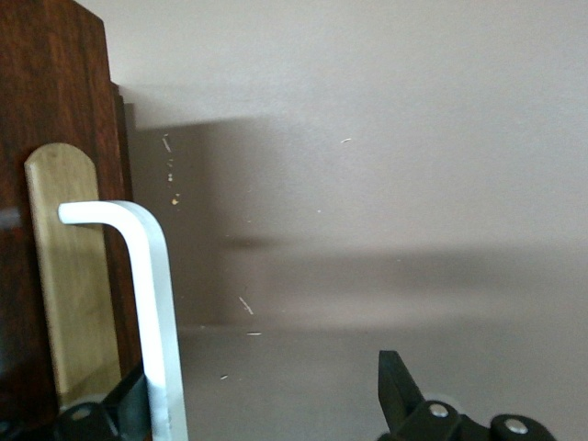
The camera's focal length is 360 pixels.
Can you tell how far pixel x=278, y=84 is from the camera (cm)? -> It's 26.0 cm away.
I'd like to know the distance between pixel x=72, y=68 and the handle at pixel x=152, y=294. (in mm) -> Approximately 106 mm.
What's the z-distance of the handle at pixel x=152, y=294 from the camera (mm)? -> Estimated at 118 mm.
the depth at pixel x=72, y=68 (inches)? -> Close to 5.9 in.
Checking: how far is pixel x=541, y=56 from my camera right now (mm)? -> Looks like 234 mm.
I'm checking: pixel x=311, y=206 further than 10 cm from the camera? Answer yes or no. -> yes
